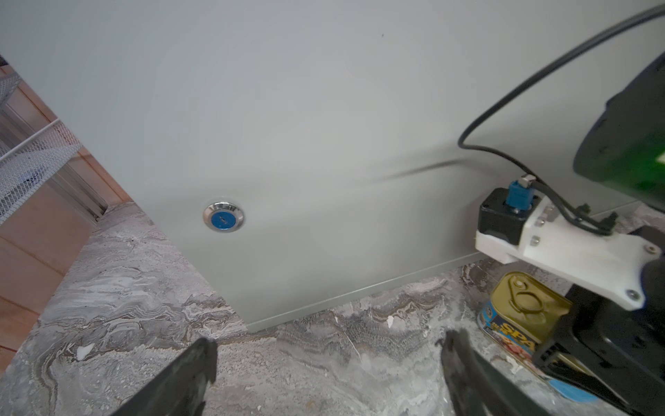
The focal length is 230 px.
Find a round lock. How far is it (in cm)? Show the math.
Pixel: (222, 214)
Edge pixels: (223, 201), (223, 232)
Size in pixels = 232 - 201 = 31 px
True size ≈ 2.2 cm
Distance from the camera = focal length · true size / size in pixels = 230 · 2.2 / 31 = 16.3 cm
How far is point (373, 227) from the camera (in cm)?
21.1
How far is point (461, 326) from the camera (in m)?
0.254
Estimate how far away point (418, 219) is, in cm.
21.9
